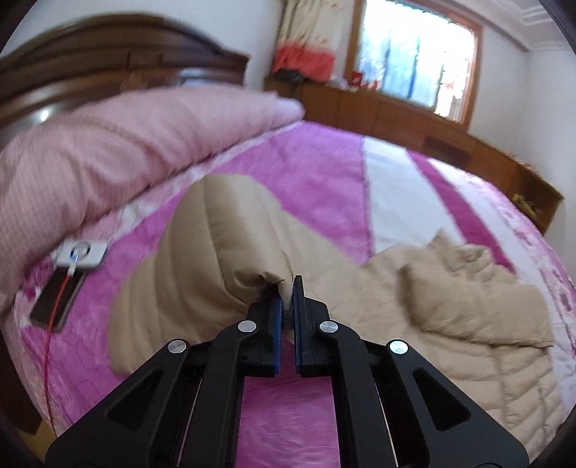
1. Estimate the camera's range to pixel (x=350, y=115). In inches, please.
73.2 inches
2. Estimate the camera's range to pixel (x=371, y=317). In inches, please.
9.3 inches
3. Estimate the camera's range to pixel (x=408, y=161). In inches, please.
39.2 inches
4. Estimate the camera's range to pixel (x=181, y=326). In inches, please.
4.2 inches
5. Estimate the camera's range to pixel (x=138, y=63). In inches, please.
23.6 inches
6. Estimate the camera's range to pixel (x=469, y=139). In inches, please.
62.0 inches
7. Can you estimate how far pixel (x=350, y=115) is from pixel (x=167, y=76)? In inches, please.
64.6 inches
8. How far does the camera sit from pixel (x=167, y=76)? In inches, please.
29.7 inches
